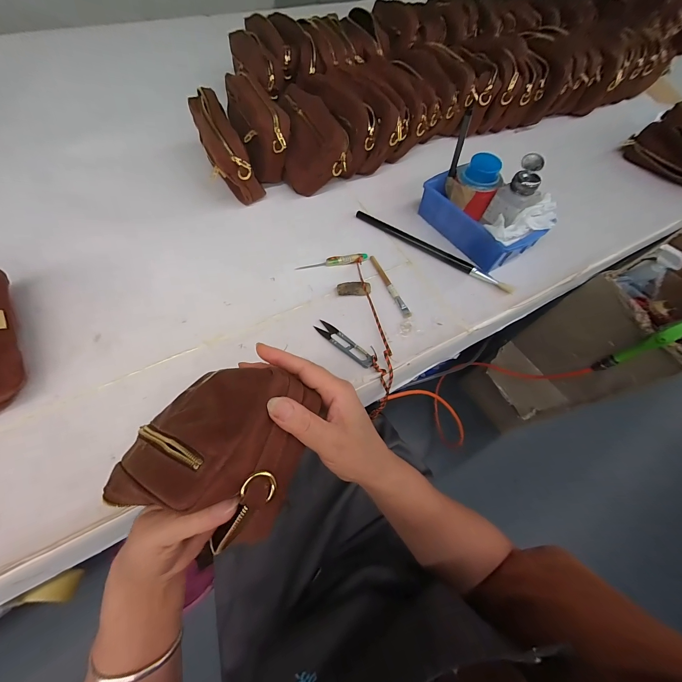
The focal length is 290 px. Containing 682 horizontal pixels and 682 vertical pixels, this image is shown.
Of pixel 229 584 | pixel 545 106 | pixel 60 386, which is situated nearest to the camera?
pixel 60 386

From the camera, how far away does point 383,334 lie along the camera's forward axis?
426 millimetres

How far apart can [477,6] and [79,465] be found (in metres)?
1.403

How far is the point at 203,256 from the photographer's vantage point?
0.492 meters

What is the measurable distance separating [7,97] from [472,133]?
108.2cm

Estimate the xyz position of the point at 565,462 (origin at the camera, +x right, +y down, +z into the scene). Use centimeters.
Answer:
(73.6, 39.8, 96.5)

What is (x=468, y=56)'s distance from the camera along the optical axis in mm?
721

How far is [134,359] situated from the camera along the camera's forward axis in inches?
15.62

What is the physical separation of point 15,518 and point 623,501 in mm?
1360

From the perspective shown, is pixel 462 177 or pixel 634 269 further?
pixel 634 269

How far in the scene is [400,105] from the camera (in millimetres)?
566

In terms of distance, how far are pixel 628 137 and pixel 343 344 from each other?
0.939 m

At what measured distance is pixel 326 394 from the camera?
0.246 metres

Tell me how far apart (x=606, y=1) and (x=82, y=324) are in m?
1.606

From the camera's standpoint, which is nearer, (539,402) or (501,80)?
(501,80)

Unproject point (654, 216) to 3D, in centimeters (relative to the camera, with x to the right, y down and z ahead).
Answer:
(64.2, -25.5, 60.4)

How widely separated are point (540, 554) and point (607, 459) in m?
0.800

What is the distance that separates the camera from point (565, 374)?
30.00 inches

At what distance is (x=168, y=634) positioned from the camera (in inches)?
9.23

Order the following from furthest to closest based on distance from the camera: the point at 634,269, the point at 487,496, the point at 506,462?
the point at 487,496 → the point at 506,462 → the point at 634,269

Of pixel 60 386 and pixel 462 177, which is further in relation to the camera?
pixel 462 177

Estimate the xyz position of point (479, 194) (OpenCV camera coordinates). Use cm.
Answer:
(23.5, -24.7, 49.9)

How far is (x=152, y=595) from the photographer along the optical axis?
8.75 inches
